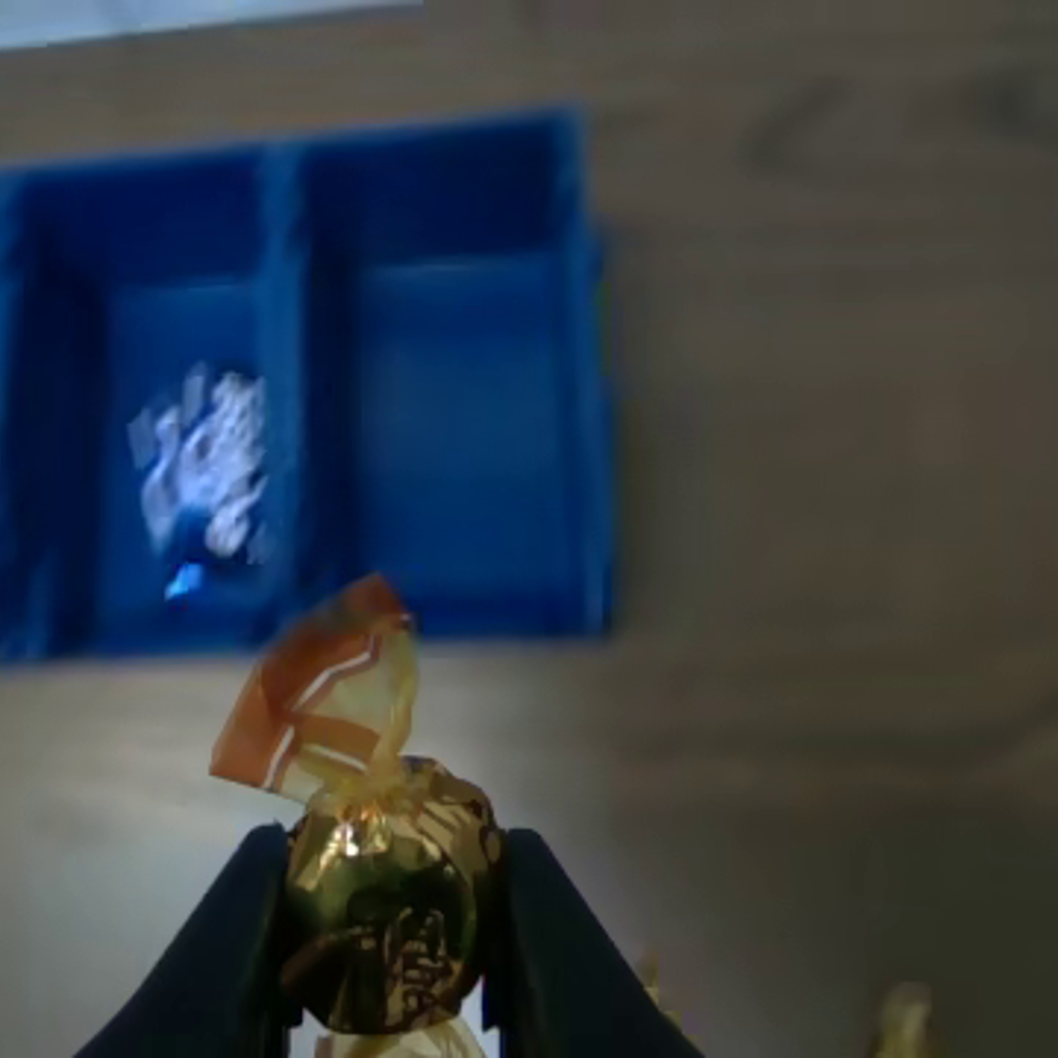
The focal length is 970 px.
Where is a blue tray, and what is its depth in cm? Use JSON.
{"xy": [360, 265], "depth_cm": 38.5}
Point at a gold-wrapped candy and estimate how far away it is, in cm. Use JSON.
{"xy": [395, 836], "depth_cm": 8.0}
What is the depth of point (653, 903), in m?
0.326
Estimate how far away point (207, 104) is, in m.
0.421
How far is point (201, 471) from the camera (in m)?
0.324
